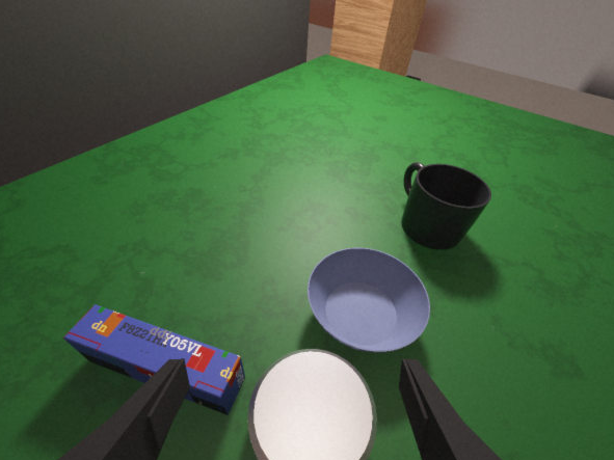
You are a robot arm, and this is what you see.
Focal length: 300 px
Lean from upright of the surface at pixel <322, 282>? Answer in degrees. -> 33°
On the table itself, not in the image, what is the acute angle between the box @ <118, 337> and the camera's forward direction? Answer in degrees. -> 76°
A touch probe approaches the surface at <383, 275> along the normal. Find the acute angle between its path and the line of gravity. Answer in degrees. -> 56°
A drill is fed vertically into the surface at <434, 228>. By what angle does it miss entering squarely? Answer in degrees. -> 87°
